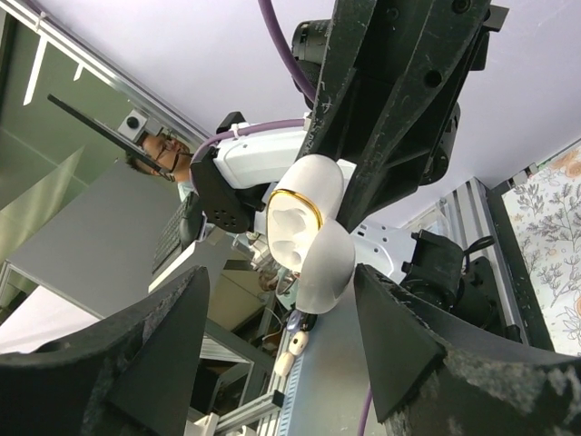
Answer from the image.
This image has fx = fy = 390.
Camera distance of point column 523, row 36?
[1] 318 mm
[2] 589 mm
2
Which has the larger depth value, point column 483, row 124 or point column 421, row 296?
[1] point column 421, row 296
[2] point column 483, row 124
2
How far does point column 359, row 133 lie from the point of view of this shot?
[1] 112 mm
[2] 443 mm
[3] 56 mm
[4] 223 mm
4
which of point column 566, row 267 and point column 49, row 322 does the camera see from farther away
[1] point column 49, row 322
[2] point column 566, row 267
1
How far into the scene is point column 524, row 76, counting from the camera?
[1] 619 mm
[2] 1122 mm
1
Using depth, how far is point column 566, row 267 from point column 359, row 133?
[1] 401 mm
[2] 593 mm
1
